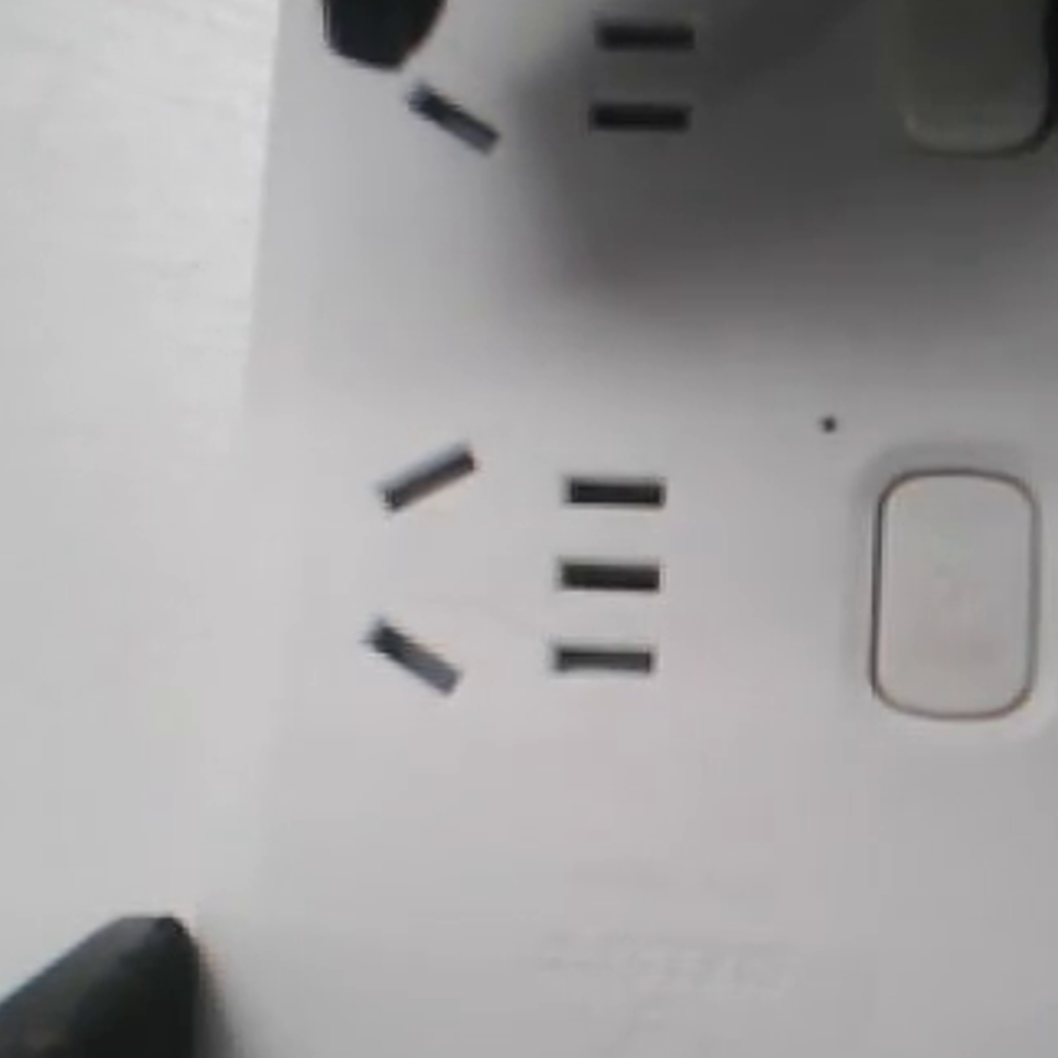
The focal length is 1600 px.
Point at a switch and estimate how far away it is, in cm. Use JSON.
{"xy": [955, 566], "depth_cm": 11.3}
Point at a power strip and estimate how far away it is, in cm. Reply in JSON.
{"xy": [687, 909], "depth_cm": 11.1}
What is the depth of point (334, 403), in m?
0.121
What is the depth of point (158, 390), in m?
0.150
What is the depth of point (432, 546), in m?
0.118
